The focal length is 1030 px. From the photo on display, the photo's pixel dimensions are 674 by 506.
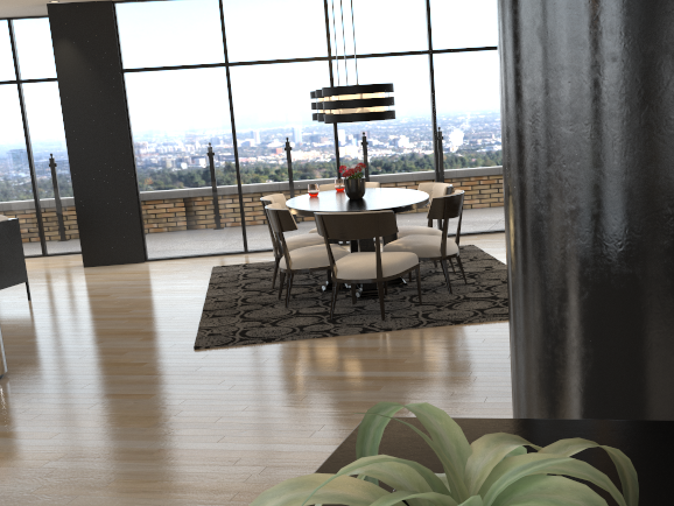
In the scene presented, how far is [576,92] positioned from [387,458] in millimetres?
1708

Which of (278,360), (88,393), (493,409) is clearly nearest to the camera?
(493,409)

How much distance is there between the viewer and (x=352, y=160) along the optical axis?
11.6 meters

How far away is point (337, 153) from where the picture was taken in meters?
11.5

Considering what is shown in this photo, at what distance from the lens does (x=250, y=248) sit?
38.2 ft

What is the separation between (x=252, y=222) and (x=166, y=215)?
0.94 metres

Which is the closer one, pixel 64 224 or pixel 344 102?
pixel 344 102

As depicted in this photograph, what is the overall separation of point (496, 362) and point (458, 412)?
1.00 meters

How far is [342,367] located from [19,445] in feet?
6.34

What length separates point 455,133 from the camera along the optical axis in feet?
38.1

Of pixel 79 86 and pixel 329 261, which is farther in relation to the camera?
pixel 79 86

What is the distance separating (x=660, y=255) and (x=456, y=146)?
9318mm

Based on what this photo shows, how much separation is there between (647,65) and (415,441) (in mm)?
1242

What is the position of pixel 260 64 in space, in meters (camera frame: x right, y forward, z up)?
(-0.81, 11.38, 2.00)

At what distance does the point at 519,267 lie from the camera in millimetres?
2540

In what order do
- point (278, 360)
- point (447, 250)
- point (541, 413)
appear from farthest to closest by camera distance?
point (447, 250) → point (278, 360) → point (541, 413)

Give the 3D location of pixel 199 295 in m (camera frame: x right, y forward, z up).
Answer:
(-1.20, 9.14, -0.38)

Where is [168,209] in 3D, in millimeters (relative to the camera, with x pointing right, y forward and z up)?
(-1834, 11526, 465)

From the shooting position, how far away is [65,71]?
1115 cm

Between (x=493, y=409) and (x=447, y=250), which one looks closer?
(x=493, y=409)

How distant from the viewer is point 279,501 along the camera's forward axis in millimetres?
834

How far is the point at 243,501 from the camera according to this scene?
13.7ft

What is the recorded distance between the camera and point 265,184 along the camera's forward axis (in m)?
11.6
